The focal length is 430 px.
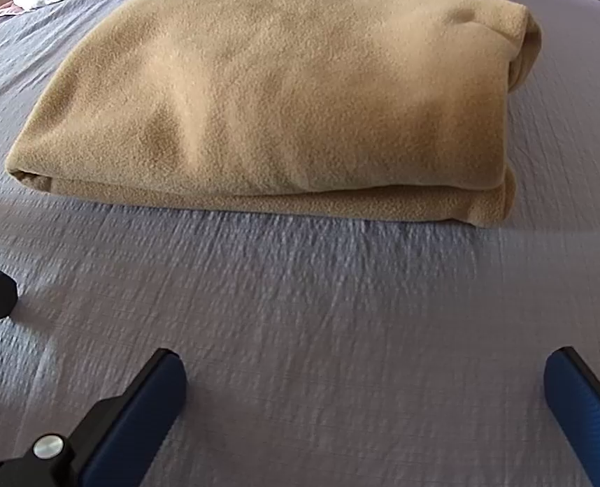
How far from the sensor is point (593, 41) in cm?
21.4

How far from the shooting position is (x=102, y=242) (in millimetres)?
147

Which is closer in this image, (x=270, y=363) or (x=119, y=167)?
(x=270, y=363)

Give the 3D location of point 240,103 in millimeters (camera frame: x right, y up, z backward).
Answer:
(-17, 39, -115)

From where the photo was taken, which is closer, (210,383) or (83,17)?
(210,383)

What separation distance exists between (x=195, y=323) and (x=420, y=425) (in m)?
0.068

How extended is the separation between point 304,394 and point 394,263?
0.047 meters

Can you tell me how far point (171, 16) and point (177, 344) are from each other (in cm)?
12.2

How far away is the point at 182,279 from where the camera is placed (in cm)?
13.2

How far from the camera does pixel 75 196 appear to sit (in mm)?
154

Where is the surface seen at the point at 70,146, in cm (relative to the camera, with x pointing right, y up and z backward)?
(-8.5, 3.4, -13.8)

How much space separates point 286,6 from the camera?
0.134 meters

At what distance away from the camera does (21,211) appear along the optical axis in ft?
0.546

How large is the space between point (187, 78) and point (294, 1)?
4.9 centimetres

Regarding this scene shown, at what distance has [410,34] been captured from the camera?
0.370 feet

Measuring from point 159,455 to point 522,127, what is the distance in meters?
0.180

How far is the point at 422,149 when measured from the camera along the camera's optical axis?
0.331ft

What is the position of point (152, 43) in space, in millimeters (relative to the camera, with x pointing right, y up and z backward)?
(-59, 75, -145)

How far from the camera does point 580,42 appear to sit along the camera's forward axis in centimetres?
21.3

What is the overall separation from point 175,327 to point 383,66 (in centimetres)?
9.4

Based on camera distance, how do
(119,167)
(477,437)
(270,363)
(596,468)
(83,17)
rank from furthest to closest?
1. (83,17)
2. (119,167)
3. (270,363)
4. (477,437)
5. (596,468)

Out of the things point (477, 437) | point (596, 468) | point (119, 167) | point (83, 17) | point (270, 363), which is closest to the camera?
point (596, 468)
